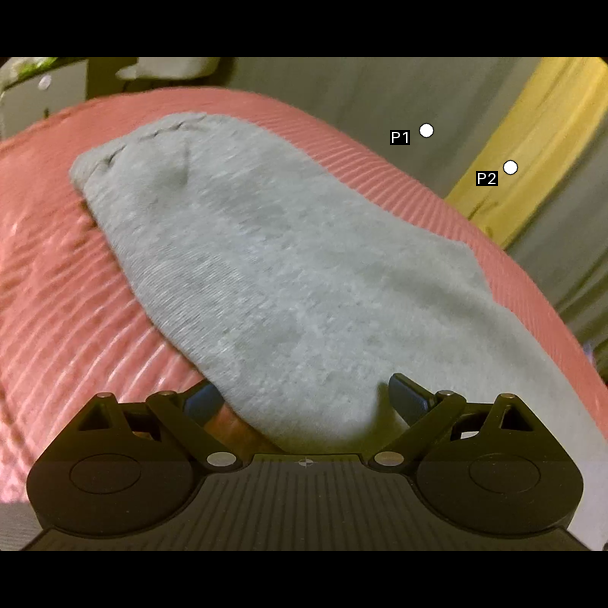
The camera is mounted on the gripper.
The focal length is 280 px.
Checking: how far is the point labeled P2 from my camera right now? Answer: Around 76.3 centimetres.
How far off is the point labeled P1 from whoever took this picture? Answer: About 84.9 centimetres from the camera.
